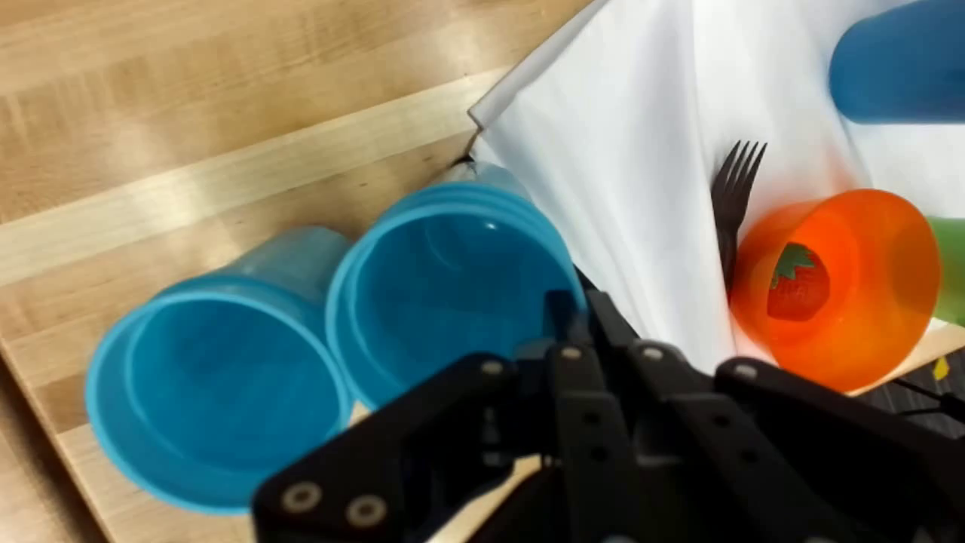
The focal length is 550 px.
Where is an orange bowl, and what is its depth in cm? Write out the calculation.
Location: (867, 278)
Endpoints: (742, 240), (930, 320)
Span in pixels = √((930 − 742)² + (320 − 240)²) = 204 px
True span ≈ 12.1 cm
Distance = focal length × true span / span in pixels = 550 × 12.1 / 204 = 32.6 cm
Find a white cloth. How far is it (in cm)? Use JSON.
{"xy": [604, 167], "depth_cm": 31.4}
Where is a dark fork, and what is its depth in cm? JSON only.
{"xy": [732, 193], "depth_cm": 33.7}
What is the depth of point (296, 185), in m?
0.283
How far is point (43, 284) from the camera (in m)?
0.265
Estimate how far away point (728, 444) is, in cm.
9.0
